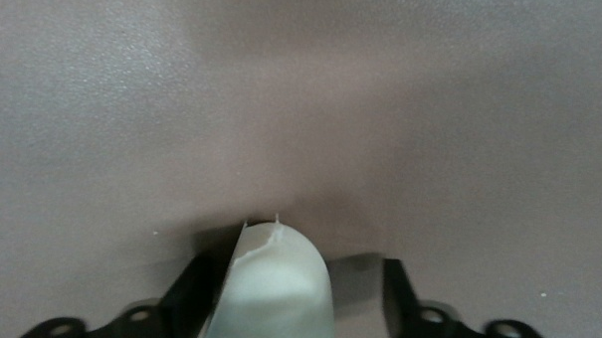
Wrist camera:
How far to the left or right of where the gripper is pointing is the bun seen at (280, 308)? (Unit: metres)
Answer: left by 0.002 m
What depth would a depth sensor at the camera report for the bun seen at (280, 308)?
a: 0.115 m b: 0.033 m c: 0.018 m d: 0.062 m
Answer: a
